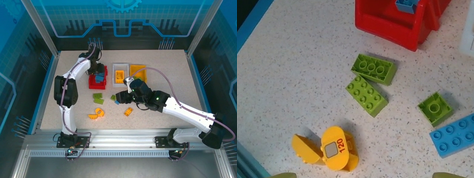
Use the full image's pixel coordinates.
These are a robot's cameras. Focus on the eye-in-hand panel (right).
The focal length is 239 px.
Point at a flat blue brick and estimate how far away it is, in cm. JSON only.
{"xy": [461, 134], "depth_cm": 28.1}
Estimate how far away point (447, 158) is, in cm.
29.5
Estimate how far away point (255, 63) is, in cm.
52.6
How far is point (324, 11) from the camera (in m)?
0.490
